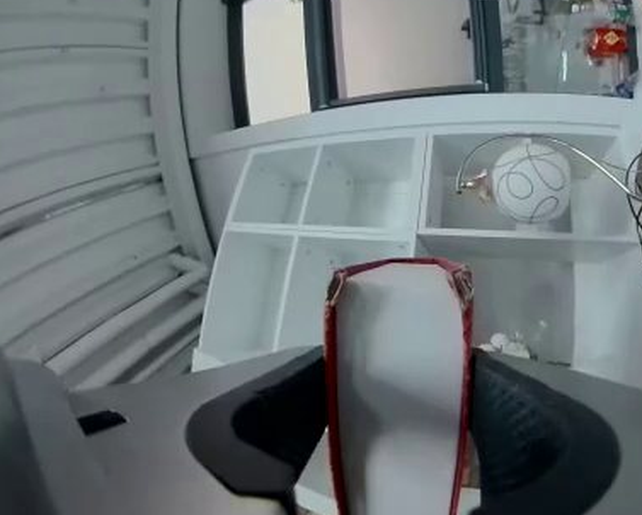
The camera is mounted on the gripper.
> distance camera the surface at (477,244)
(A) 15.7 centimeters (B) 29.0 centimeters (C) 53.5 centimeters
(C)
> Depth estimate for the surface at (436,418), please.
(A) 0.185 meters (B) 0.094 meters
(B)
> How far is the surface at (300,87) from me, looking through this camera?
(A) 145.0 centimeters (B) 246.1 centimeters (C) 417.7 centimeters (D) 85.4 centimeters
(A)
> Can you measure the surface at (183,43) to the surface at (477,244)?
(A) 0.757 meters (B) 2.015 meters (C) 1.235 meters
(B)
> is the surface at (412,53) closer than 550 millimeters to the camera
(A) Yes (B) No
(B)
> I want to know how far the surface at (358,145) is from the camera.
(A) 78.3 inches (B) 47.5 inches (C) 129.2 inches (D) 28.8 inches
(D)
